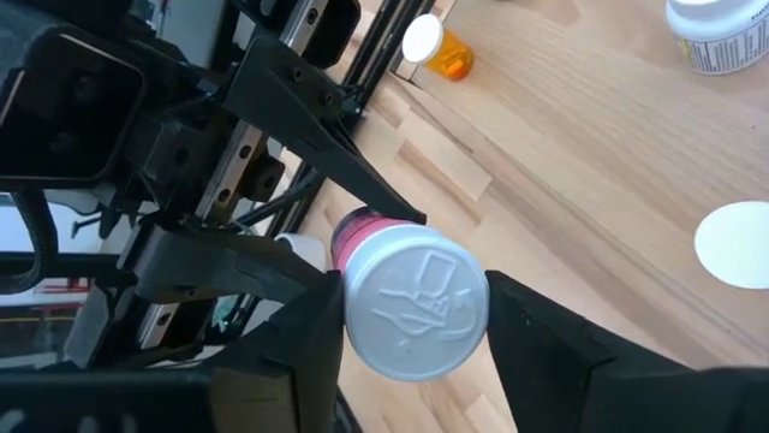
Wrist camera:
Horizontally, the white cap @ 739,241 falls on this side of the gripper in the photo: right
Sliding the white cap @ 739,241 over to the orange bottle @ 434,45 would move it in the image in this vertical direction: up.
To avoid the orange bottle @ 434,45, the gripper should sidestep left.
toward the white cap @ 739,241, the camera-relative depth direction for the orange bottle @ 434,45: closer
